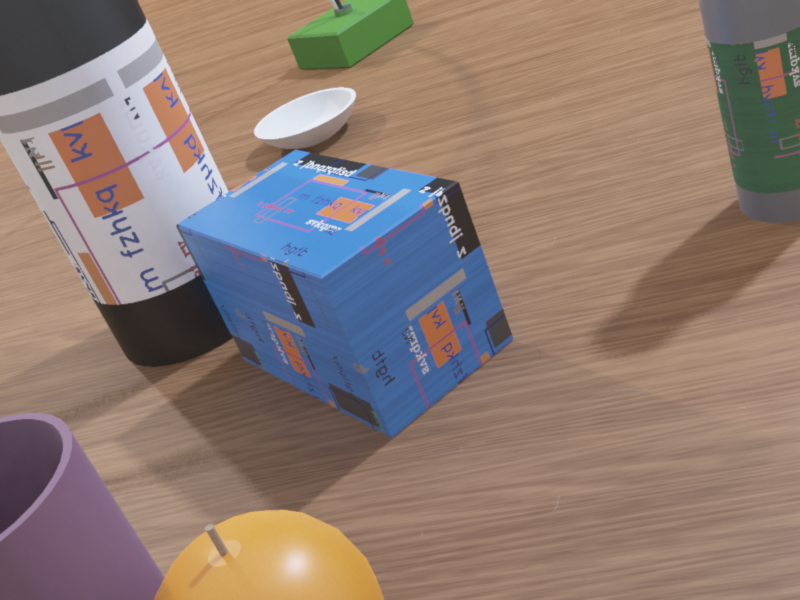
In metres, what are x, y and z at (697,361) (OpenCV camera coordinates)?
(0.113, 0.023, 0.396)

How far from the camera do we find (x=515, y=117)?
25.88 inches

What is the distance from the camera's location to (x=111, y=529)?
32.0 centimetres

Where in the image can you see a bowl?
[307,117]

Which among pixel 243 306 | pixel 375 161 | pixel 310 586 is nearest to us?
pixel 310 586

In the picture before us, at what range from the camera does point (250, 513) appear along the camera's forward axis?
31.3cm

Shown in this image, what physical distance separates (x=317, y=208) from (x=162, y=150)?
0.337 ft

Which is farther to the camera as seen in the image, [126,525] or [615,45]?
[615,45]

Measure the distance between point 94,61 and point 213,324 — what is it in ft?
0.465

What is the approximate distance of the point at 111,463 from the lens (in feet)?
1.564

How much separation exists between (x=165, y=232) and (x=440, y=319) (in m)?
0.159

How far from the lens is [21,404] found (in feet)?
1.828

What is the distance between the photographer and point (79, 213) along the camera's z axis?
0.494 metres

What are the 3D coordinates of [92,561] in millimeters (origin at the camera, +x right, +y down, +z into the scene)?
(-91, 77, 308)

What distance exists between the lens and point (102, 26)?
1.525ft

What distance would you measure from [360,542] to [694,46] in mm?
423

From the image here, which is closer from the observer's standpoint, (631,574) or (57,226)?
(631,574)

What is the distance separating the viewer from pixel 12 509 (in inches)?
14.15
